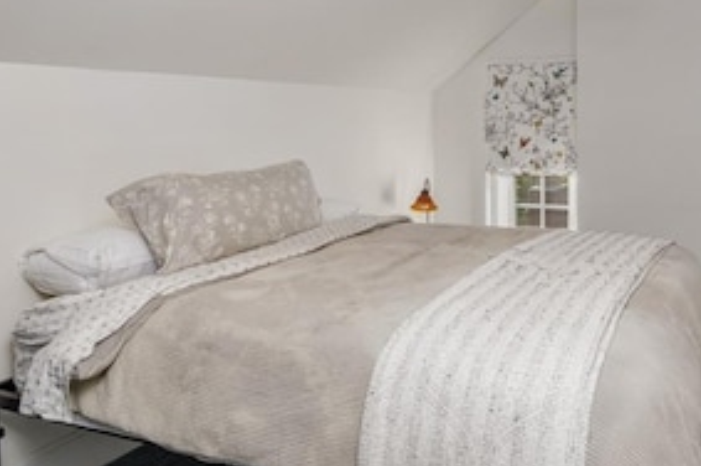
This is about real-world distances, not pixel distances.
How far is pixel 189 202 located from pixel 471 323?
4.60ft

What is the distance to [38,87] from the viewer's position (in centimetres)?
268

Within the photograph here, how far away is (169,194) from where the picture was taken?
2763mm

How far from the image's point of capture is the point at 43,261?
2.61 meters

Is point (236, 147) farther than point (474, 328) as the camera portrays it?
Yes

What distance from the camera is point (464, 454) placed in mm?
1503

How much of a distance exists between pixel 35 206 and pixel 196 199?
527 mm

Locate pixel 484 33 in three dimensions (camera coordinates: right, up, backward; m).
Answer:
(0.98, 1.46, -4.57)

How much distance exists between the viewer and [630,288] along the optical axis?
1.97 m

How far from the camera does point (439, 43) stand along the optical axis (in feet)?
14.2

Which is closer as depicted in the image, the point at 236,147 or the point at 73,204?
the point at 73,204

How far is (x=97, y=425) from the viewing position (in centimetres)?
224

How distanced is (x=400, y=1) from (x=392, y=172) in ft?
4.59

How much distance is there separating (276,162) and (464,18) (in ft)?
5.20

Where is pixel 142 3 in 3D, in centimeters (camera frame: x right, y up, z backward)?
(-76, 88, -264)

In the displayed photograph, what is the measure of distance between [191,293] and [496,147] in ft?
10.3

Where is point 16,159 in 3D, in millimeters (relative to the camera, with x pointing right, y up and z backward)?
(-1125, 285, -2633)

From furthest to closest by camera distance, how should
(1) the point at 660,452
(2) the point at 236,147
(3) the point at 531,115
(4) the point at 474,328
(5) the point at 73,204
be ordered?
(3) the point at 531,115, (2) the point at 236,147, (5) the point at 73,204, (4) the point at 474,328, (1) the point at 660,452

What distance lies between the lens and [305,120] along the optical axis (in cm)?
394

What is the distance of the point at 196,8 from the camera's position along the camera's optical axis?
282cm

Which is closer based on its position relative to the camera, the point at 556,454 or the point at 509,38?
the point at 556,454

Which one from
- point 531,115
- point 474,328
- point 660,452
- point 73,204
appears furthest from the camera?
point 531,115

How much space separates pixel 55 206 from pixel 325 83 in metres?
1.77
